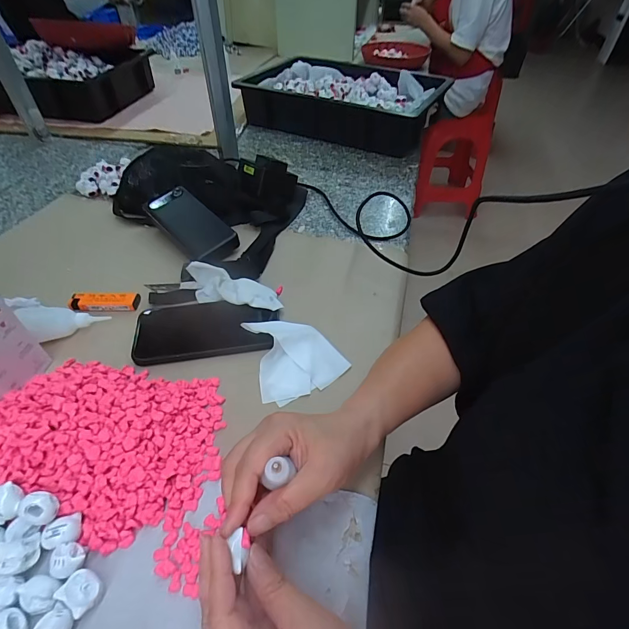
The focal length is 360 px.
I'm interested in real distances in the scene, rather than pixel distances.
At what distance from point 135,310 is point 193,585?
0.309 m

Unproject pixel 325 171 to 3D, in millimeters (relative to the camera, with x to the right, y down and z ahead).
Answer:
(23, -293, 738)

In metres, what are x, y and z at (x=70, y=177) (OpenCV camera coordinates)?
(-0.476, -0.266, 0.701)

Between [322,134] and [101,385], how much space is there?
0.714m

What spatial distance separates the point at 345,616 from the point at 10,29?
295.8 centimetres

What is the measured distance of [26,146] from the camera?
0.806m

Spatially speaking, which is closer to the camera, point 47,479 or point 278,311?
point 47,479

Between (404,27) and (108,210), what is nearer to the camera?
(108,210)

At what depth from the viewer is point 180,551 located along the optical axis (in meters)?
0.270

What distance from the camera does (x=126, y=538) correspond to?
275mm

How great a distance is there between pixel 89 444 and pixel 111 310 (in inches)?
7.96

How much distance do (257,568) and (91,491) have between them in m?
0.155

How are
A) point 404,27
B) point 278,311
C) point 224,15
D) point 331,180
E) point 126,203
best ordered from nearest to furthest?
1. point 278,311
2. point 126,203
3. point 331,180
4. point 224,15
5. point 404,27

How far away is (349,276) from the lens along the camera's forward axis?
0.502 meters

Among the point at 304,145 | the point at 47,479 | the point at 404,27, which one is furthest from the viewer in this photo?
the point at 404,27

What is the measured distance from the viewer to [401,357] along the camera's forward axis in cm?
35.0

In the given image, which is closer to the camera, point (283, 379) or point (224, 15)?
point (283, 379)

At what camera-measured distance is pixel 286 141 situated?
85.6 centimetres

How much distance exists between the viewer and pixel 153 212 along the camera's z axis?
55.2cm

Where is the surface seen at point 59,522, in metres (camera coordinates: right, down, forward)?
(-0.191, 0.156, 0.269)

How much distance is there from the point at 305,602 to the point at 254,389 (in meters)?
0.531

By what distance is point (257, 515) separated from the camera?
23.5 centimetres

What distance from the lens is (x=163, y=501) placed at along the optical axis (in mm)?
290
